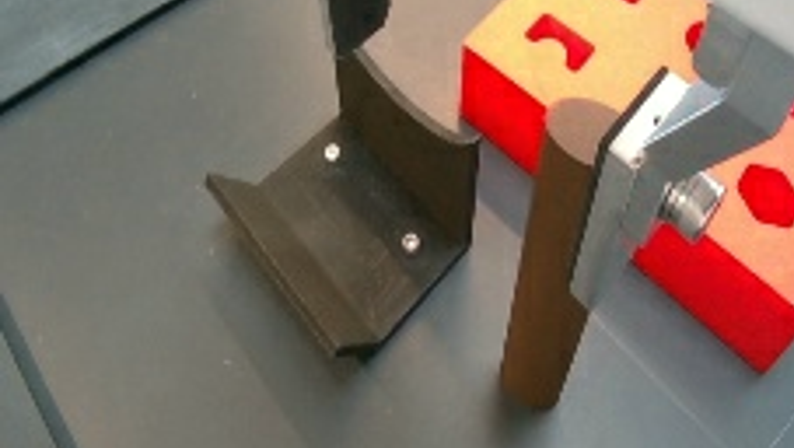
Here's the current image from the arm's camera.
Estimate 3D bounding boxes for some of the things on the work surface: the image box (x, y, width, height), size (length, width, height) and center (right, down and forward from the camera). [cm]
- black plastic bracket: [206, 52, 273, 302], [11.7, 10.5, 6.1], [-3.3, -0.8, 32.3] cm

